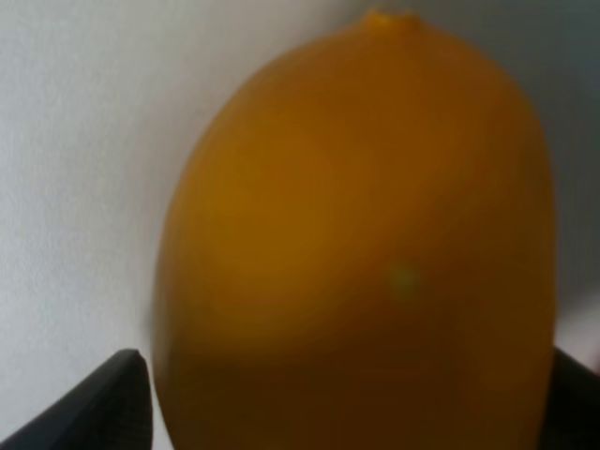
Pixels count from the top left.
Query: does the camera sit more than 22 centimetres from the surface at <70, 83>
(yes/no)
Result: No
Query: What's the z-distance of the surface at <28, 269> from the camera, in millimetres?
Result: The surface at <28, 269> sits about 115 millimetres away.
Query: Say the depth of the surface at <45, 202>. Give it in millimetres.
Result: About 109 millimetres from the camera.
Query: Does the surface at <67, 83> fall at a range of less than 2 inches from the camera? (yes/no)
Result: No
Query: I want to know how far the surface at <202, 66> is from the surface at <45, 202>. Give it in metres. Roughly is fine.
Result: Estimated: 0.04 metres.
